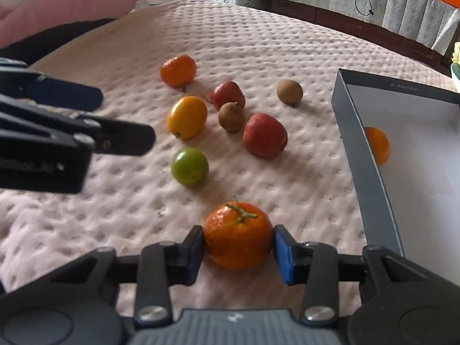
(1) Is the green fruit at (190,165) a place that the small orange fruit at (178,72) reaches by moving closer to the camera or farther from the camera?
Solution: closer
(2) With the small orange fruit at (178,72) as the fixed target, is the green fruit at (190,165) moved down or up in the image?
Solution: up
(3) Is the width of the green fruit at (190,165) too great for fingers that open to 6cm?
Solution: no
